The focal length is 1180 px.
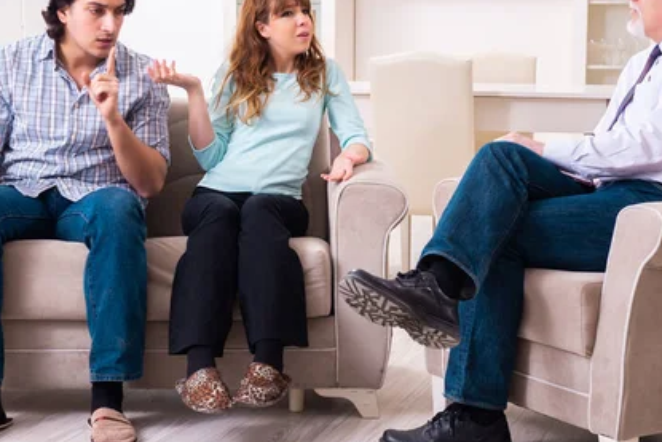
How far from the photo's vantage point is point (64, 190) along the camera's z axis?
2.62 metres

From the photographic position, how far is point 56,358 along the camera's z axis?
2540 millimetres

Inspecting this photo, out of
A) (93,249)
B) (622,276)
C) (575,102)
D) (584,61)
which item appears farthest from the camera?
(584,61)

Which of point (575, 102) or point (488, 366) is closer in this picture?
point (488, 366)

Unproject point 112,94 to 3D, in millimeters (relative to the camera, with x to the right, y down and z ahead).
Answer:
(-464, -268, 2497)

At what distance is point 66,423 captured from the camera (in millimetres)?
2556

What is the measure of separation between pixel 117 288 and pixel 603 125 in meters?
1.08

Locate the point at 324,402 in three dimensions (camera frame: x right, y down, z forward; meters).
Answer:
(-0.01, 0.42, 2.77)

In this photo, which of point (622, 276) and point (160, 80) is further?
point (160, 80)

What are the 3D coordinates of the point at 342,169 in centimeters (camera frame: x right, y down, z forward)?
(3, -12, 266)

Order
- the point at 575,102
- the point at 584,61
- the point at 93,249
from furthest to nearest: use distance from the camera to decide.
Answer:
the point at 584,61 > the point at 575,102 > the point at 93,249

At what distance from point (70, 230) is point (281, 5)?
2.45 ft

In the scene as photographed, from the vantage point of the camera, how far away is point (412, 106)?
4.28 metres

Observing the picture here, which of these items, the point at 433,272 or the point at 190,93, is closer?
the point at 433,272

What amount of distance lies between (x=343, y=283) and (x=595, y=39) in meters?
4.35

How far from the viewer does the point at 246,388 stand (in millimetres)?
2322

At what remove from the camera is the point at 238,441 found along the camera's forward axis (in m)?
2.45

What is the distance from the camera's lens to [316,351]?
8.38ft

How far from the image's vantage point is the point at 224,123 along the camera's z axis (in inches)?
112

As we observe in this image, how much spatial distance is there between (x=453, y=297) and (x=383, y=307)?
15 cm

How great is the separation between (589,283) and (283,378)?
645 millimetres

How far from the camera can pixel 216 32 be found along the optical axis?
6985 millimetres

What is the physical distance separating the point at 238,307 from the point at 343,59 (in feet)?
14.1
